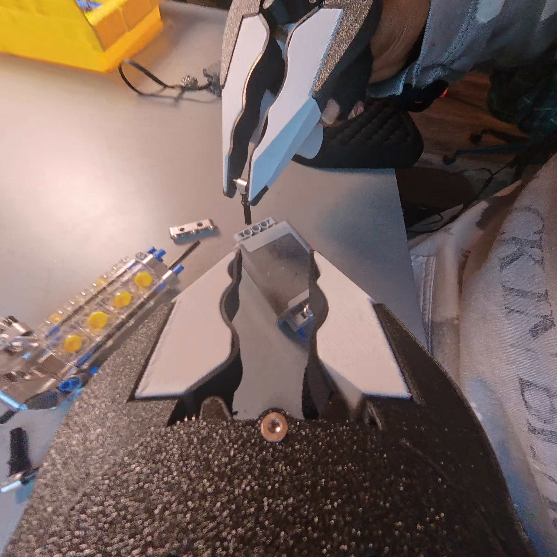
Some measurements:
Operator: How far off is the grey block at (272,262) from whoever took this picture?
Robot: 6.9 inches
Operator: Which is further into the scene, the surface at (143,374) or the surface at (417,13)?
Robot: The surface at (417,13)
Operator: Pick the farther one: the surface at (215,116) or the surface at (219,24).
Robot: The surface at (219,24)
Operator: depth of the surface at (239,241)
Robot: 7.3 inches
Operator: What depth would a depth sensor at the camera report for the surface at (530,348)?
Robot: 5.8 inches
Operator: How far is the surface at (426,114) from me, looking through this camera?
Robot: 65.8 inches
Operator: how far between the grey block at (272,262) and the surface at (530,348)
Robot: 6.9 inches
